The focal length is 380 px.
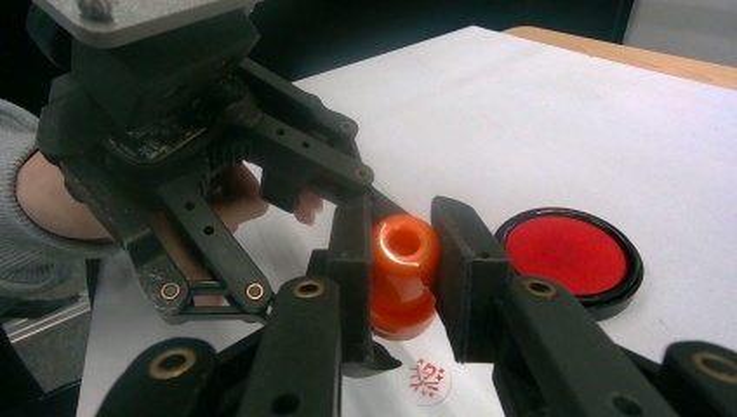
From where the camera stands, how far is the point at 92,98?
0.114m

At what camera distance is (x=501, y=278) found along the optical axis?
72mm

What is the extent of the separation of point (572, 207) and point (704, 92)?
0.200 m

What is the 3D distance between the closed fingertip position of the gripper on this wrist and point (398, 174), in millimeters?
180

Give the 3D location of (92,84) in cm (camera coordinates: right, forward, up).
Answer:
(-7.4, 10.1, 3.3)

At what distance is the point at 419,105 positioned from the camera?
0.374 meters

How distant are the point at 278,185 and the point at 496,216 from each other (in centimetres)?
14.4

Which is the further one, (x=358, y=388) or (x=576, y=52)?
(x=576, y=52)

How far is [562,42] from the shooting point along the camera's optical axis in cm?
49.7

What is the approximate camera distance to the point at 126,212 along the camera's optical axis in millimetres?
107

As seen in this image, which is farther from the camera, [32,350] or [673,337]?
[32,350]

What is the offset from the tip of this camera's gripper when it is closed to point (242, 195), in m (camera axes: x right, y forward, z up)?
(-0.066, 0.061, 0.012)

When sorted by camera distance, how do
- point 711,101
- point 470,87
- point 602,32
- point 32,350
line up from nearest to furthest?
point 711,101
point 470,87
point 32,350
point 602,32

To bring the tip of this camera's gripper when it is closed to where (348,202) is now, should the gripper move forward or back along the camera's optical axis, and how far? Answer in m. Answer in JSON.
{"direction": "forward", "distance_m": 0.029}

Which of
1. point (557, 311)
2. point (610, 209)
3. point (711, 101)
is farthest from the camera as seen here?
point (711, 101)

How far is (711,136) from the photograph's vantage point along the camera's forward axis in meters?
0.267

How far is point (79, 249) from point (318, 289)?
0.160 metres

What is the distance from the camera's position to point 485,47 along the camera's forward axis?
0.469 meters

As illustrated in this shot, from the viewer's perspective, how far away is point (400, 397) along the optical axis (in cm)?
16.1

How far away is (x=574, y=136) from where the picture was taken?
0.293 m

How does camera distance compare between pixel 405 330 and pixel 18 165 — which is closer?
pixel 405 330

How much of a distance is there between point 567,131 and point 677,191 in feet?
0.302

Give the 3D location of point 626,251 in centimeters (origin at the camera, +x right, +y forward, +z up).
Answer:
(12.9, 18.7, -2.2)

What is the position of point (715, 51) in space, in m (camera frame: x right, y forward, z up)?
(1.163, 1.260, 0.525)

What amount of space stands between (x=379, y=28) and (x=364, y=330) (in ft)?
2.083

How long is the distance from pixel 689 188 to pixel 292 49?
49.6 cm

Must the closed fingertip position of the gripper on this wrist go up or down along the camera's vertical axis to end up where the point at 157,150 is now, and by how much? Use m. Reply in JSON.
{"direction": "up", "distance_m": 0.024}
